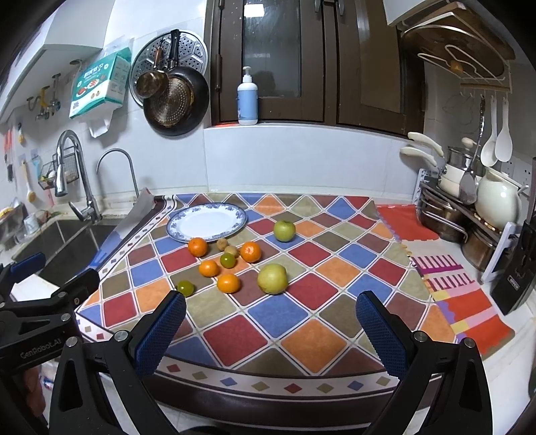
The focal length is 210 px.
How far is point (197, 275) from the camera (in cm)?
36.2
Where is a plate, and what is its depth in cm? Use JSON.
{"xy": [207, 223], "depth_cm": 53.7}
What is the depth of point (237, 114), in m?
0.58
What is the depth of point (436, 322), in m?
0.23
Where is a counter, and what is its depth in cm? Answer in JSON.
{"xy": [278, 316], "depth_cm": 28.8}
